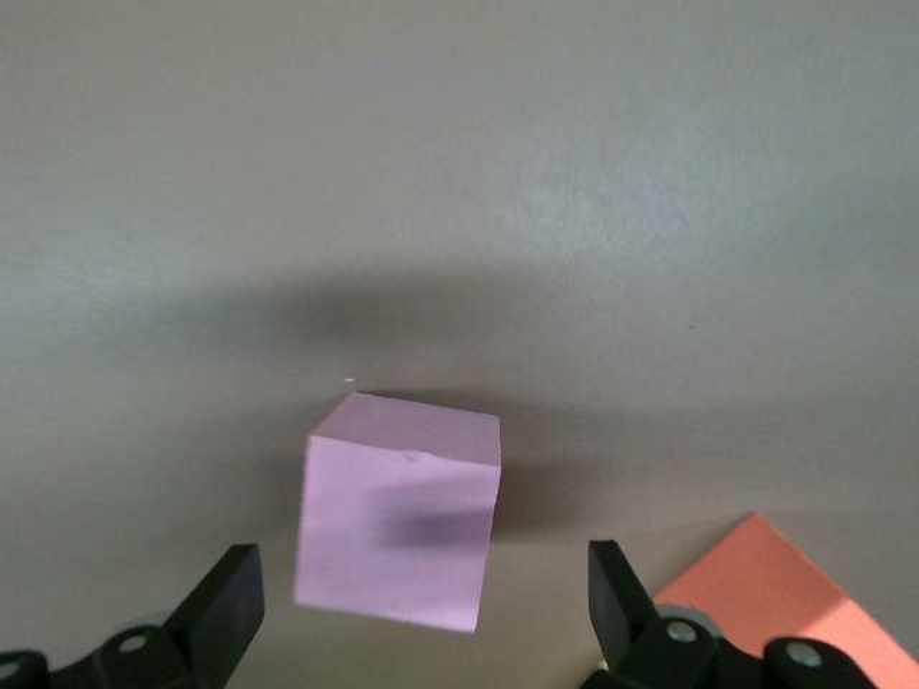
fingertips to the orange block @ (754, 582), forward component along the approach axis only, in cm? Close to 3.5 cm.
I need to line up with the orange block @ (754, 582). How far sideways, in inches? 4.7 in right, more or less.
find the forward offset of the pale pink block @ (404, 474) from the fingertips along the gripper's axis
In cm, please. Still 1.4 cm.
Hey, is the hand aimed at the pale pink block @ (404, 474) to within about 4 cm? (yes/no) Yes
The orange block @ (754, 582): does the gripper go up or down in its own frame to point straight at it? It's down in the gripper's frame.
